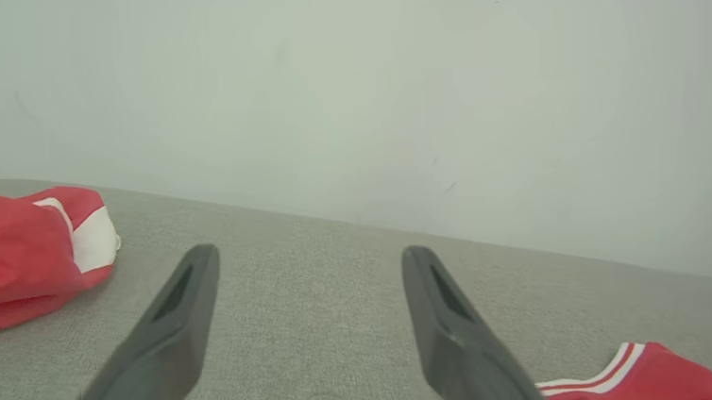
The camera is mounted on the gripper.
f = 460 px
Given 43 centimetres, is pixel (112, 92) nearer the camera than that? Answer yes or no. No
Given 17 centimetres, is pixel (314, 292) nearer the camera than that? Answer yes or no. No
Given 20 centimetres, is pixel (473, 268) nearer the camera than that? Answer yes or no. No
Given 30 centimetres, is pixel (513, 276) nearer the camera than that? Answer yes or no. No
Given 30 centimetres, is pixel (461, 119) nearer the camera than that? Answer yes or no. No
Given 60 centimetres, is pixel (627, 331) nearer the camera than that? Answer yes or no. Yes
